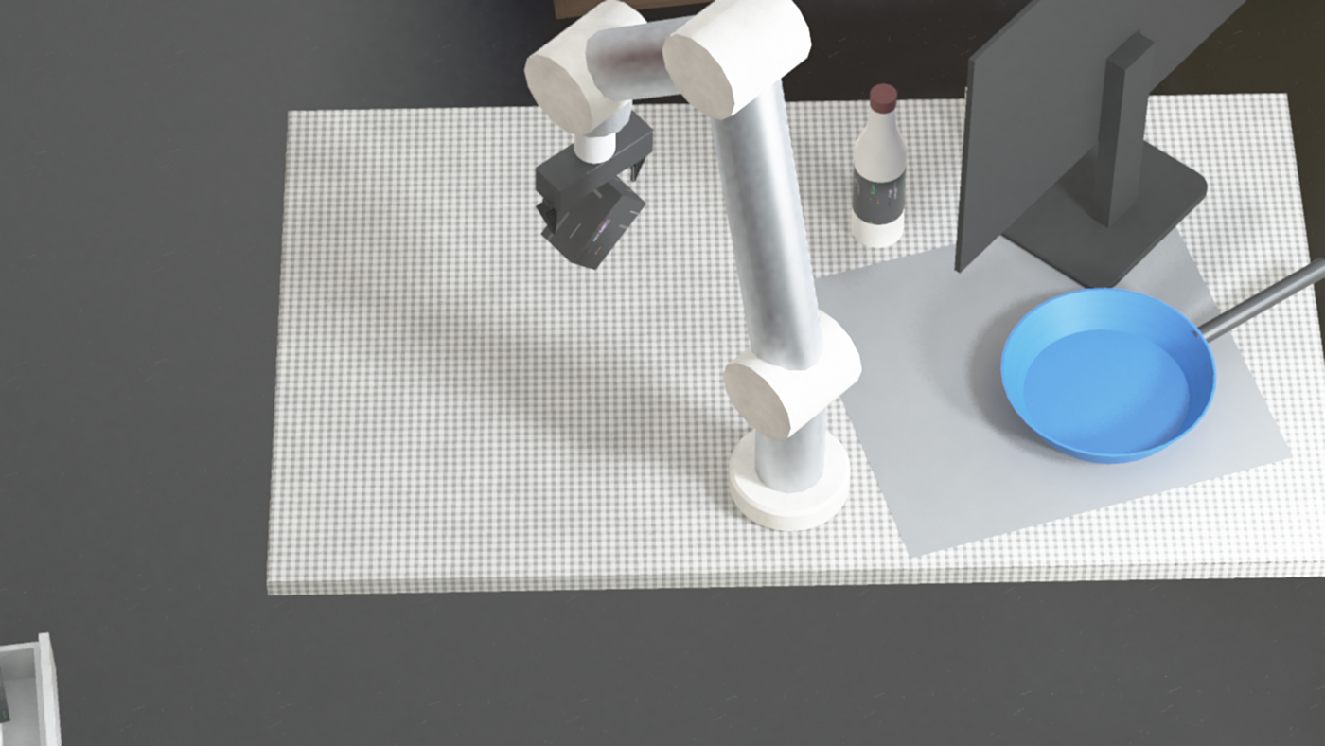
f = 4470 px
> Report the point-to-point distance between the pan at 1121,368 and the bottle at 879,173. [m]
Approximately 0.35m
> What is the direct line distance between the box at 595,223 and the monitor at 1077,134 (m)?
Approximately 0.56m
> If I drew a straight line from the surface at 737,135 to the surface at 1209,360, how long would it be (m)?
Approximately 0.76m
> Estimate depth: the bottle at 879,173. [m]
Approximately 5.06m
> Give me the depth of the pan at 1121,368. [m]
Approximately 5.04m
